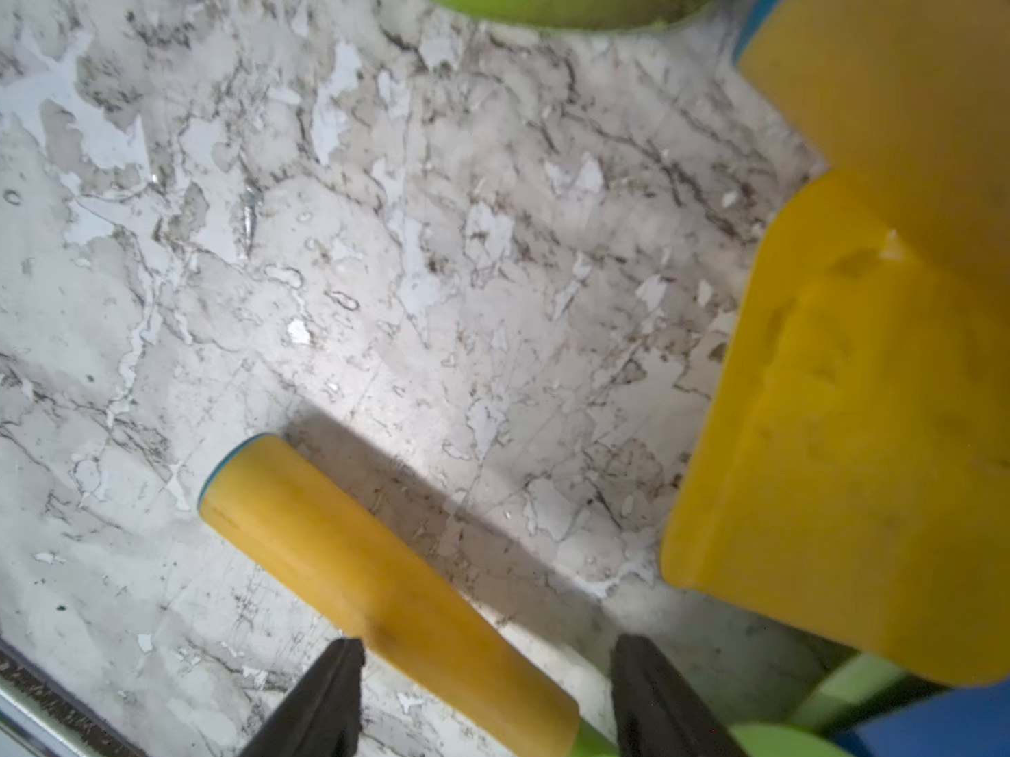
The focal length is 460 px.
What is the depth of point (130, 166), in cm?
11.4
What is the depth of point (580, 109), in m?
0.095
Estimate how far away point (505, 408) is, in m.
0.115
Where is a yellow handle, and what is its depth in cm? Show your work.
Position in the image: (270, 503)
Edges: (223, 463), (568, 751)
Span in pixels = sqrt((568 - 223)^2 + (751 - 463)^2) = 449 px
True span: about 10.2 cm
Distance from the camera = focal length * true span / span in pixels = 460 * 10.2 / 449 = 10.4 cm
